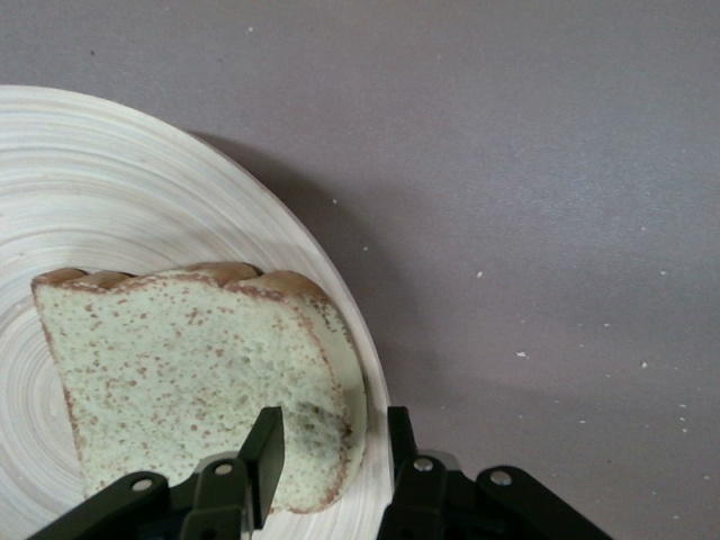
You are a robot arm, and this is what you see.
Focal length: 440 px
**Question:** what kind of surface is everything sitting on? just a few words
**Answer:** a plain grey tabletop with crumbs

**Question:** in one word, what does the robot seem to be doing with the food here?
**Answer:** grasping

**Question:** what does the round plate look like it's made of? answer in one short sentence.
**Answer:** it looks like it's made of pale wood or bamboo.

**Question:** Given the spot at pixel (143, 63) and the spot at pixel (104, 504), return the one farther from the camera.
**Answer:** spot at pixel (143, 63)

**Question:** Give me the depth of the plate at (111, 190). In m, please. Digits only.
**Answer:** 0.178

**Question:** Which sits further from the lens, the spot at (190, 360) or the spot at pixel (431, 375)?
**Answer:** spot at pixel (431, 375)

**Question:** Give me the depth of the spot at pixel (245, 142). In m, please. Digits only.
**Answer:** 0.200

